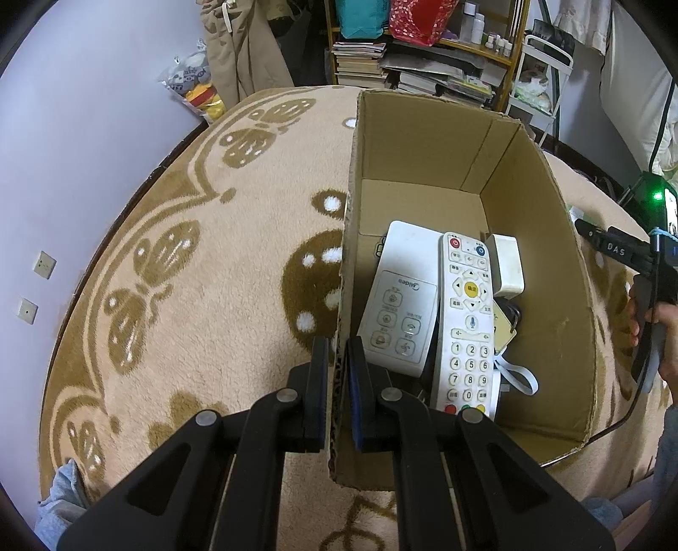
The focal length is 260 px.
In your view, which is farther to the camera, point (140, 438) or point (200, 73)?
point (200, 73)

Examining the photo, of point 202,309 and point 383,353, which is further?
point 202,309

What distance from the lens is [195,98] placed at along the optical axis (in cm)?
74.3

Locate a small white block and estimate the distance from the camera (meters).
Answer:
[504,265], 0.173 meters

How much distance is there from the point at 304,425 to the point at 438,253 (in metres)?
0.148

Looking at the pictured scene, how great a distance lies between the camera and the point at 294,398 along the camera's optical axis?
0.076 metres

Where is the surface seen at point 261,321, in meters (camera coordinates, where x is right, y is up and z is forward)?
(-0.061, -0.038, 0.210)

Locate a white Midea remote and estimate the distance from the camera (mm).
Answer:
(401, 300), 168 mm

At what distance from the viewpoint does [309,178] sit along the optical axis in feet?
0.897

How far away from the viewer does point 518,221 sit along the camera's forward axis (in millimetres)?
178

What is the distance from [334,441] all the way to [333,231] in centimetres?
18.6

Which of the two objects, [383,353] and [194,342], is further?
[194,342]

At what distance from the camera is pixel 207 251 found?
247 mm

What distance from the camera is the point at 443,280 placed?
0.160m

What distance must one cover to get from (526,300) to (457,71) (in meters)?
0.982

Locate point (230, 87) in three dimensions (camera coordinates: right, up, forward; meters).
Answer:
(-0.404, 0.729, 0.754)

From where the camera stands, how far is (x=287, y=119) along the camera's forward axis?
0.343m

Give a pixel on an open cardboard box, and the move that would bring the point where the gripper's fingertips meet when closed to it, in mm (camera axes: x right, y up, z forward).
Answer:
(546, 271), offset (149, 39, 10)

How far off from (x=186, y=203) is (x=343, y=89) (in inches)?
12.84

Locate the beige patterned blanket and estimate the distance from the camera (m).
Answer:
(204, 262), 0.241 m

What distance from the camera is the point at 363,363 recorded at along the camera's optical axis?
9.4 centimetres

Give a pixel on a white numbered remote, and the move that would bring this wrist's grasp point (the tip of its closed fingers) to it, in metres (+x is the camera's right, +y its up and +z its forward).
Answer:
[468,326], offset (0.083, 0.004, 0.016)
